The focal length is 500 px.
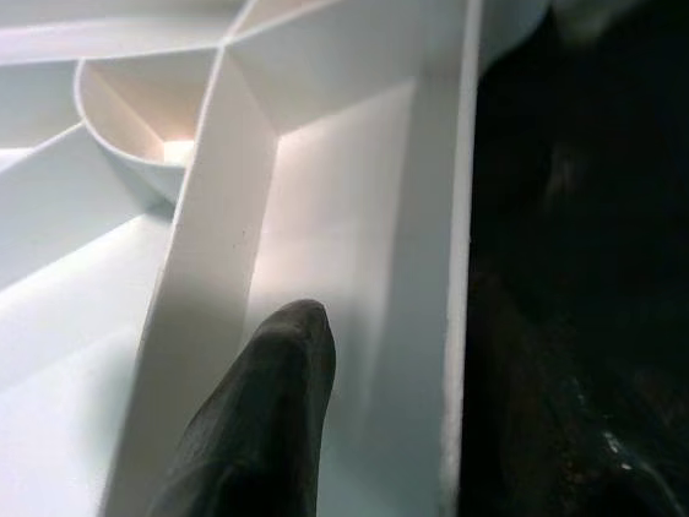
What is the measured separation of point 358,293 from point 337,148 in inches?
2.26

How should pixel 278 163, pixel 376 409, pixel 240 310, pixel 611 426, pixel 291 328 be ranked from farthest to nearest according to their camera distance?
1. pixel 278 163
2. pixel 240 310
3. pixel 376 409
4. pixel 291 328
5. pixel 611 426

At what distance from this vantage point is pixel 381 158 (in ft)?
0.530

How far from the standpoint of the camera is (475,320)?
3.22 inches

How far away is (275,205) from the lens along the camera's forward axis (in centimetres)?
17.3

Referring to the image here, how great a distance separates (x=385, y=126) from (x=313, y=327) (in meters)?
0.101

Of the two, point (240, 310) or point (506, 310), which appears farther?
point (240, 310)

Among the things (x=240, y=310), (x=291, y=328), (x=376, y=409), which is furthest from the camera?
(x=240, y=310)

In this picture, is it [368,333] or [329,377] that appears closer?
[329,377]

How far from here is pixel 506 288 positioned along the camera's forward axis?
3.17 inches

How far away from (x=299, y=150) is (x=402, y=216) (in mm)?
52

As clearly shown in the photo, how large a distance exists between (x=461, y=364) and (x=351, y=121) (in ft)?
0.365

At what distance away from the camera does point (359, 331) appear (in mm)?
132

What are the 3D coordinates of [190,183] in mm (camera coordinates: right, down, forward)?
(-43, -21, 140)

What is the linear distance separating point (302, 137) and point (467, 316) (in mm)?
117

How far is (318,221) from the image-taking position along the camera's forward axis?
0.532 feet

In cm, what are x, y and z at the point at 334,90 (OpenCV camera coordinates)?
(-0.3, -5.7, 16.9)

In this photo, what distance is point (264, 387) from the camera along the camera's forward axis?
0.067 meters

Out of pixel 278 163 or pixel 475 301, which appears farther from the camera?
pixel 278 163

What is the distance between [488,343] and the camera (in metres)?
0.080

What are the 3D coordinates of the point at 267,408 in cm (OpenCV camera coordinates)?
(-1.0, 2.0, 6.7)

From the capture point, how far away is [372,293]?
13.9cm
